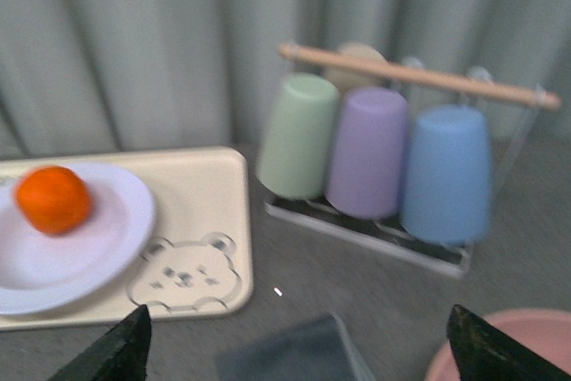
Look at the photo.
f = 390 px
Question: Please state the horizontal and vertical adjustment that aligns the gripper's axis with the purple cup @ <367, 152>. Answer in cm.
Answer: Right 8.8 cm, then down 4.8 cm.

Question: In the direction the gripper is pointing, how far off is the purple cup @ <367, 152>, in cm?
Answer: 26.4 cm.

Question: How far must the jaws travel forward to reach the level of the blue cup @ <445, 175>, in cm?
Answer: 23.1 cm.

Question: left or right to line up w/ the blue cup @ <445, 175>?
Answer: Right.

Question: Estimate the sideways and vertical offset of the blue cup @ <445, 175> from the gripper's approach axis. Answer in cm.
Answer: Right 14.8 cm, then down 5.6 cm.

